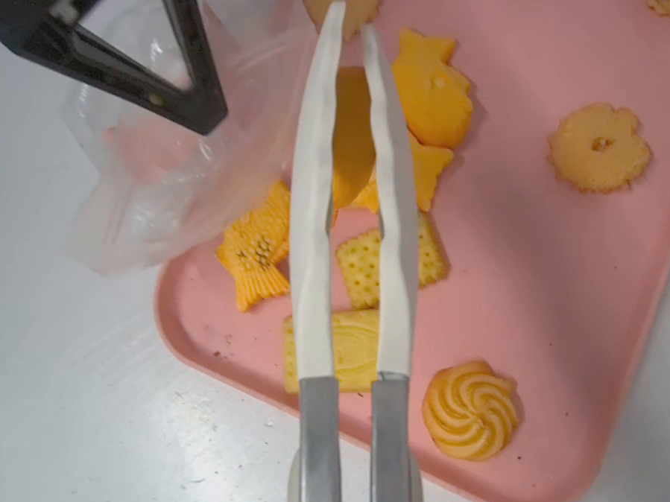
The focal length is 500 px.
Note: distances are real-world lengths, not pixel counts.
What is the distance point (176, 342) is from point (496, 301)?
0.155 m

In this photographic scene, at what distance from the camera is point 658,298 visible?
0.220 meters

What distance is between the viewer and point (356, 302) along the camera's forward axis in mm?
237

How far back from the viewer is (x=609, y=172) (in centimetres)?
23.8

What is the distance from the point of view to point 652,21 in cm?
26.8

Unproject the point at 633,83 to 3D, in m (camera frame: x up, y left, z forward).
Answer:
(0.072, -0.142, 0.258)

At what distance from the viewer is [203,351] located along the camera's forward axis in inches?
9.70

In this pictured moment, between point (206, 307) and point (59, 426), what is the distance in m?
0.097

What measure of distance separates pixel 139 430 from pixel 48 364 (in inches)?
2.51

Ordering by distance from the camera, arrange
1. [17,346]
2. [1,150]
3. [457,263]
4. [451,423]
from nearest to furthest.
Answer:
1. [451,423]
2. [457,263]
3. [17,346]
4. [1,150]

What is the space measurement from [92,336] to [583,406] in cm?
24.2

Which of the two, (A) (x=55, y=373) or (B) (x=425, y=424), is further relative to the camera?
(A) (x=55, y=373)

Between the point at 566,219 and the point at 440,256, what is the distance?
0.060 m

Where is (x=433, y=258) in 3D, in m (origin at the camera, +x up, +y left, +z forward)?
(-0.005, -0.047, 0.239)

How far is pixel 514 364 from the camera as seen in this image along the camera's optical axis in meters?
0.223

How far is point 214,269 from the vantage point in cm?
25.9

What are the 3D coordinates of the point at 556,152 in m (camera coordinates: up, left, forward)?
(0.040, -0.103, 0.246)

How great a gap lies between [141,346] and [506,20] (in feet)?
0.799

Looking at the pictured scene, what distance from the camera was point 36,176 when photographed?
29.3cm

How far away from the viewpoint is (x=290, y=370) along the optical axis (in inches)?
9.14

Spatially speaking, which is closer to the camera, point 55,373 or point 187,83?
point 187,83

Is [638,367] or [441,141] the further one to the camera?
[441,141]

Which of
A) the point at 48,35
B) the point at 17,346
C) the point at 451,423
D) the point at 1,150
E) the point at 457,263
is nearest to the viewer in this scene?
the point at 48,35
